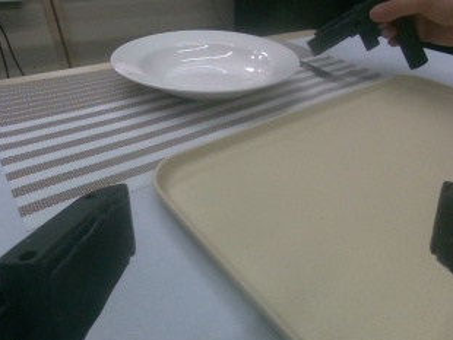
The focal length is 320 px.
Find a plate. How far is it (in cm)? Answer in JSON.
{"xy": [203, 64], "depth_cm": 42.0}
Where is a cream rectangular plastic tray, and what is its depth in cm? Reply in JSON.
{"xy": [303, 197], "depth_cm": 22.6}
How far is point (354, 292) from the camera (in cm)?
16.8
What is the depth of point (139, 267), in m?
0.177
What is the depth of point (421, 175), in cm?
25.5
